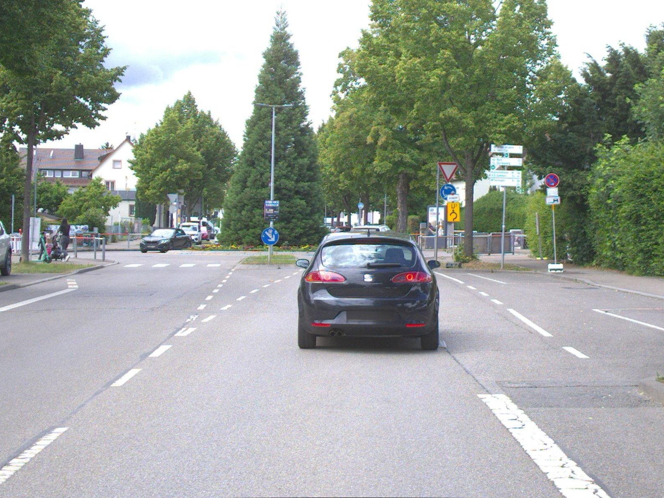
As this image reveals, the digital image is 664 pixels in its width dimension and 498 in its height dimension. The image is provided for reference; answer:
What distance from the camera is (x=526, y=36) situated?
4630 cm

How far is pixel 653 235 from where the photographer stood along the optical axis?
124ft

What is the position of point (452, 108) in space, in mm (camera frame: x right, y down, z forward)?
(3867, -4471, 45618)

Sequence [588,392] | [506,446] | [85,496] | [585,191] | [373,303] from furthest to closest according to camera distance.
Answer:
[585,191]
[373,303]
[588,392]
[506,446]
[85,496]

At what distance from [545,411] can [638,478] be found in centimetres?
318

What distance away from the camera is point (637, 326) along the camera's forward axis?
2163 centimetres

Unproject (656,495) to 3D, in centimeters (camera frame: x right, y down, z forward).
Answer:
(184, 139, 808)

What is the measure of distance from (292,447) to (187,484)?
1441 millimetres

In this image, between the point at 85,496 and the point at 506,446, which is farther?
the point at 506,446

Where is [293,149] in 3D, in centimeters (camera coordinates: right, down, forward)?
(-196, -503, 7207)

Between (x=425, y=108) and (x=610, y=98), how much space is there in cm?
607

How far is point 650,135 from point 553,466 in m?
38.8

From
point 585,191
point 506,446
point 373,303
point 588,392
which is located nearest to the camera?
point 506,446

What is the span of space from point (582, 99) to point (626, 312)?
2203 centimetres

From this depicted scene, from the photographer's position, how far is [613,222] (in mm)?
43369

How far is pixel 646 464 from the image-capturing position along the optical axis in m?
9.22

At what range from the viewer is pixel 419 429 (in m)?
10.8

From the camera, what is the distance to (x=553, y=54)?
1874 inches

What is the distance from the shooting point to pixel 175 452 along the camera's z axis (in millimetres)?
9599

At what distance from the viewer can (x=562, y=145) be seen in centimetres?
4665

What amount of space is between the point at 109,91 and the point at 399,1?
1045 centimetres

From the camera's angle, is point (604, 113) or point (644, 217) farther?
point (604, 113)

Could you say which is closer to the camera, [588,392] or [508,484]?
[508,484]
